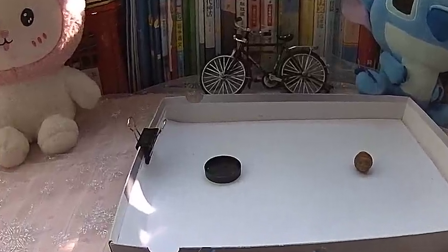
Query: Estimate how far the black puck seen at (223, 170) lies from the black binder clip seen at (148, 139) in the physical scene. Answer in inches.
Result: They're about 3.0in apart.
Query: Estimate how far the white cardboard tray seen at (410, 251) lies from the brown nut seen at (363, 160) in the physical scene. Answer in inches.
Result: They're about 4.5in apart.
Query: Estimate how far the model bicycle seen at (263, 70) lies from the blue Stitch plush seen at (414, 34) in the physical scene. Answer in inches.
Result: They're about 8.3in apart.
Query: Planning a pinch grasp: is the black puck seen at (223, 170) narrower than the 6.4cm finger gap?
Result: Yes
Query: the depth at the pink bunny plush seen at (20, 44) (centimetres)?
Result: It's roughly 28.0cm from the lens.
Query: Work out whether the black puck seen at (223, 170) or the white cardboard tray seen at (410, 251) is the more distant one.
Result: The black puck is further away.
